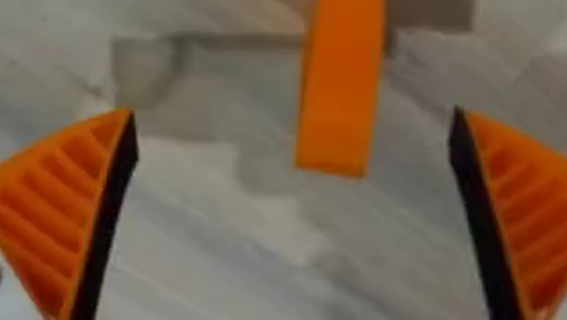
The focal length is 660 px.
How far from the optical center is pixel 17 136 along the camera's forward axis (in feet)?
0.919

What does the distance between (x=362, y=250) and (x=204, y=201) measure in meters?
0.074

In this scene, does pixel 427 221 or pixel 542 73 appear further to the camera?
pixel 427 221

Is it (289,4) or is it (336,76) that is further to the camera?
(289,4)

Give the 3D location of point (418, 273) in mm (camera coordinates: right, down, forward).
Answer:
(62, 52, 306)

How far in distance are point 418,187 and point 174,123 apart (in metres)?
0.107

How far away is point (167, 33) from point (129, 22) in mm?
15

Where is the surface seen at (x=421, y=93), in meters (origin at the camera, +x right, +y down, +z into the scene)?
(0.056, -0.027, 0.264)

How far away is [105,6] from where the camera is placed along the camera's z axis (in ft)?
0.826

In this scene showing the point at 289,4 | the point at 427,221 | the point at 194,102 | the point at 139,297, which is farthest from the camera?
the point at 139,297

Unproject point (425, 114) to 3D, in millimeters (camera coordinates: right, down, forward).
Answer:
(58, -19, 268)

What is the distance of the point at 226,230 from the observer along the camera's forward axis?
0.299 metres

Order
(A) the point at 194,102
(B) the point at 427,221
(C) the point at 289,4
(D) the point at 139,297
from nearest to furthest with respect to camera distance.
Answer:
(C) the point at 289,4 → (A) the point at 194,102 → (B) the point at 427,221 → (D) the point at 139,297

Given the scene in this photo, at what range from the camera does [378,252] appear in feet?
0.989

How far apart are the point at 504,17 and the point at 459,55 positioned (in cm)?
2.2

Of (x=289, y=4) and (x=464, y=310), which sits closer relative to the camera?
(x=289, y=4)

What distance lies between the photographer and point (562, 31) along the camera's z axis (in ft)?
0.818

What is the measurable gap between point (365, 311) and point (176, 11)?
0.543 ft

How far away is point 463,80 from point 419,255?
0.281ft

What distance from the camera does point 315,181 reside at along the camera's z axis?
0.936 feet

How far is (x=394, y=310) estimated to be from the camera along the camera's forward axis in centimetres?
31.7

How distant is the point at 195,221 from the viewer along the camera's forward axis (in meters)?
0.297

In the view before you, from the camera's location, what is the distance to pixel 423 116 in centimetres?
26.9
